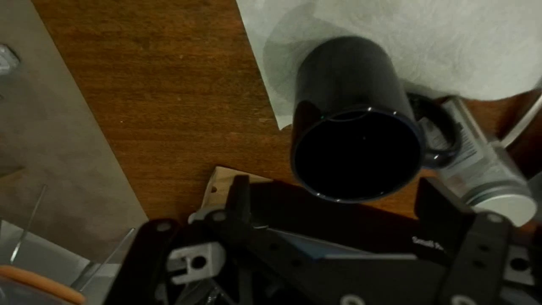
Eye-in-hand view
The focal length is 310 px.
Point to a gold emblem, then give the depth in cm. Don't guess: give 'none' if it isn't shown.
none
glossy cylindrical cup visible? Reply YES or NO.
YES
